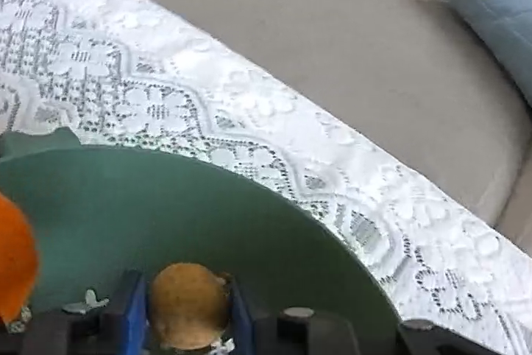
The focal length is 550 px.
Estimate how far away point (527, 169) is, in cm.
47.5
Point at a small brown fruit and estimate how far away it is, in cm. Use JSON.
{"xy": [188, 296], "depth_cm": 13.6}
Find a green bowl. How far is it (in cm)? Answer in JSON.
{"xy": [106, 210], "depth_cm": 23.1}
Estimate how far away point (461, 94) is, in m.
0.502
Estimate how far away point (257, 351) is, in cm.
10.0
